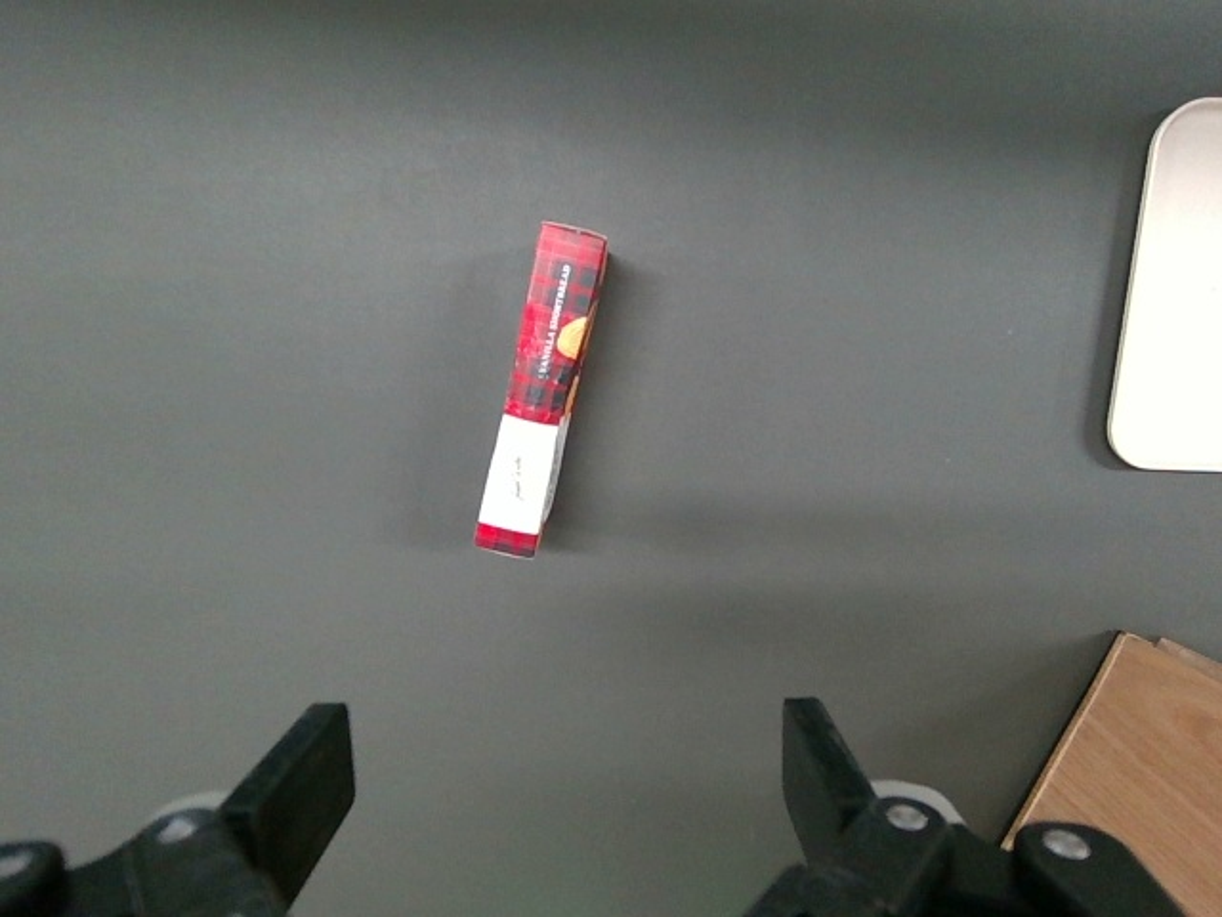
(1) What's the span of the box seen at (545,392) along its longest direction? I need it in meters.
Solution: 0.221 m
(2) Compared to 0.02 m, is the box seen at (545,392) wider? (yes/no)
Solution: Yes
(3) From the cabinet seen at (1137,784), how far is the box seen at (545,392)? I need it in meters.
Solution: 0.498 m
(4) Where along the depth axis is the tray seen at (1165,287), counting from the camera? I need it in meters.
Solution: 0.533 m
